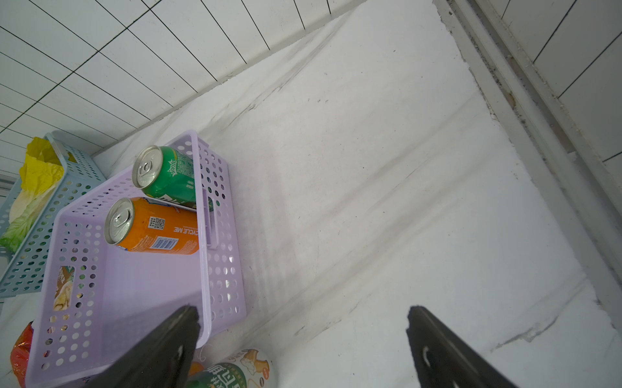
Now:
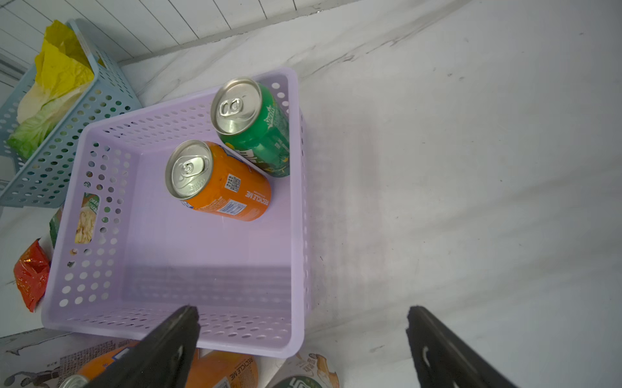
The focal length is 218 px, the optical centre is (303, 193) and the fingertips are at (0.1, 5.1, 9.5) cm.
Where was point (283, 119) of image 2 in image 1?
[190, 166]
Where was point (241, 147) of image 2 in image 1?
[158, 195]
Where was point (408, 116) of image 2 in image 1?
[296, 138]
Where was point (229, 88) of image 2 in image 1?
[144, 155]
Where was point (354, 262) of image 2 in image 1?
[274, 263]
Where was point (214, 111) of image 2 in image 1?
[135, 174]
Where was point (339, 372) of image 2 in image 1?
[272, 361]
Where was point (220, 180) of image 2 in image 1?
[142, 222]
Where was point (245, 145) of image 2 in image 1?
[160, 192]
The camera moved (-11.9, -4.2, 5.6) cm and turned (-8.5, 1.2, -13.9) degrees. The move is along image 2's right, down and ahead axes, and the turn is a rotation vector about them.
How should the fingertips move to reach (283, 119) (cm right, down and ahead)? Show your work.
In image 1: (190, 166)
Lens distortion: small
With the camera's turn undone = (190, 166) rotated by (8.5, -1.2, 13.9) degrees = (194, 103)
Disparity in x = 194 - 283 = -89 px
Pixels from centre = 194 - 303 = -109 px
Depth = (focal length * move right - pixels from centre * move ahead) / disparity = (218 * (-11.9) - (-109) * 5.6) / (-89) = (-2594.2 - (-610.4)) / (-89) = -1983.8 / (-89) = 22.3 cm
Right of the camera: about -1.9 cm
Down from the camera: about -7.1 cm
From the fingertips = (right, down, depth) - fingertips = (-1.9, -7.1, 22.3) - (0.1, 5.1, 9.5) = (-2.0, -12.2, 12.8) cm
Is that point where the fingertips would close? no
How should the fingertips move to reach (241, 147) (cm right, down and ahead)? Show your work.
In image 1: (158, 195)
Lens distortion: small
With the camera's turn undone = (158, 195) rotated by (8.5, -1.2, 13.9) degrees = (156, 126)
Disparity in x = 156 - 241 = -85 px
Pixels from centre = 156 - 303 = -147 px
Depth = (focal length * move right - pixels from centre * move ahead) / disparity = (218 * (-11.9) - (-147) * 5.6) / (-85) = (-2594.2 - (-823.2)) / (-85) = -1771 / (-85) = 20.8 cm
Right of the camera: about -5.9 cm
Down from the camera: about -4.1 cm
From the fingertips = (right, down, depth) - fingertips = (-5.9, -4.1, 20.8) - (0.1, 5.1, 9.5) = (-6.0, -9.2, 11.3) cm
Is that point where the fingertips would close? no
